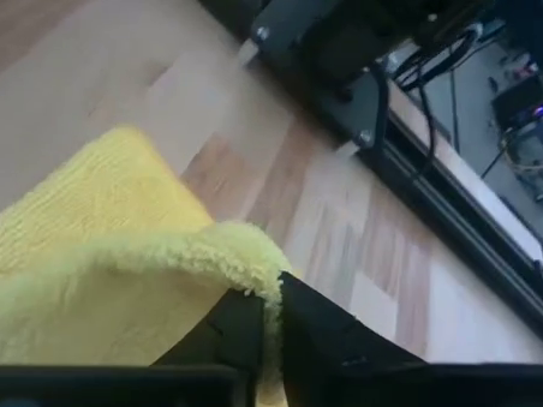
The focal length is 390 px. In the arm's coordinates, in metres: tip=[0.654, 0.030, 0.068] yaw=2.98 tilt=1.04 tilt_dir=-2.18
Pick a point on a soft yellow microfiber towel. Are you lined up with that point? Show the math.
Soft yellow microfiber towel: pixel (88, 277)
Where the gripper would land, going straight down: (174, 322)
Offset right in the image: about -0.036 m
Offset up in the image: about 0.008 m
Image right, in the arm's axes = (cos(yaw), sin(yaw)) = (cos(2.98), sin(2.98)) = (-0.987, 0.161)
Image up, in the arm's axes = (-sin(yaw), cos(yaw)) = (-0.161, -0.987)
Move = offset right * image right + offset up * image up = -0.036 * (-0.987, 0.161) + 0.008 * (-0.161, -0.987) = (0.034, -0.014) m
Goal = tip + move = (0.654, 0.030) + (0.034, -0.014) = (0.688, 0.016) m
Distance to move = sqrt(0.034^2 + (-0.014)^2) = 0.037 m
Lined up (within 0.02 m)? 0.037 >= 0.02, so no
